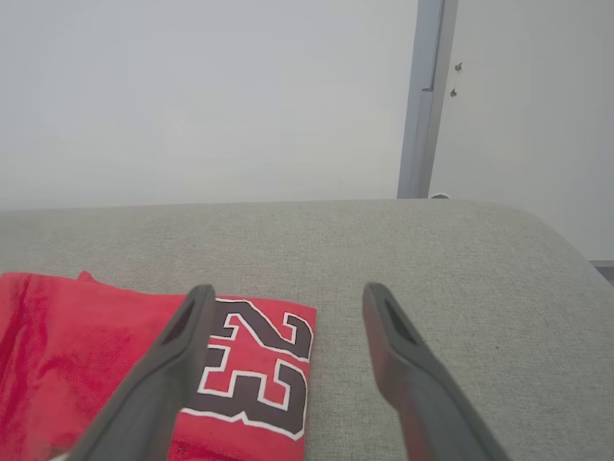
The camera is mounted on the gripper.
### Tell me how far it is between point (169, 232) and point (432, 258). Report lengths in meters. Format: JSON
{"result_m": 0.294}

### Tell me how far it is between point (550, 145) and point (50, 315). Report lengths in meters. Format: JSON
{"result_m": 0.746}

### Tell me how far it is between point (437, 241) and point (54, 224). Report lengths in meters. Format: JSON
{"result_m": 0.477}

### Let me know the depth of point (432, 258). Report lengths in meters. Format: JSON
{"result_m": 0.348}

